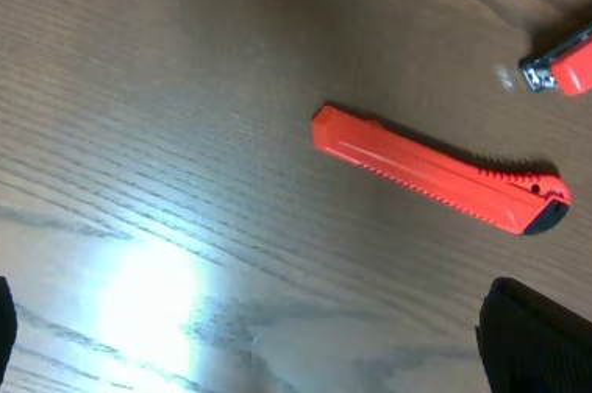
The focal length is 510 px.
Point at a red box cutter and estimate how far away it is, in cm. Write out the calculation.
Pixel: (517, 201)
Endpoints: (313, 135), (565, 214)
Apparent size = sqrt((565 - 313)^2 + (214 - 135)^2) = 264 px
True size: about 14.6 cm
Depth = focal length * true size / apparent size = 510 * 14.6 / 264 = 28.2 cm
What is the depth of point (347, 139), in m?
0.276
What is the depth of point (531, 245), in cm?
29.5
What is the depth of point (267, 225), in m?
0.289
